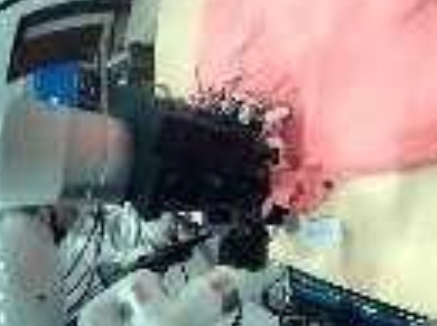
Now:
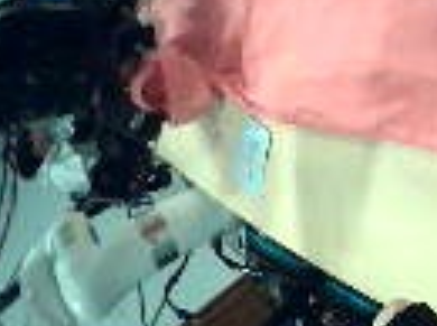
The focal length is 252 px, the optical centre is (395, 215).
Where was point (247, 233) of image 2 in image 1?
[293, 282]
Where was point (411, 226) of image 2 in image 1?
[419, 250]
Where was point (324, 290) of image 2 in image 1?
[364, 319]
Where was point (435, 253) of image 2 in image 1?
[436, 264]
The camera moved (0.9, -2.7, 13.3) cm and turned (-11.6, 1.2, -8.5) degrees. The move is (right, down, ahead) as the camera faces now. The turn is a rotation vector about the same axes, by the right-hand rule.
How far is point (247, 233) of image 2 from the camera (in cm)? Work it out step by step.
Match in image 1: (293, 282)
Lens distortion: too large to triangulate
Estimated depth ≈ 42.2 cm
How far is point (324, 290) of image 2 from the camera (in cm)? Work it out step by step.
Match in image 1: (364, 319)
Lens distortion: too large to triangulate
Estimated depth ≈ 39.7 cm
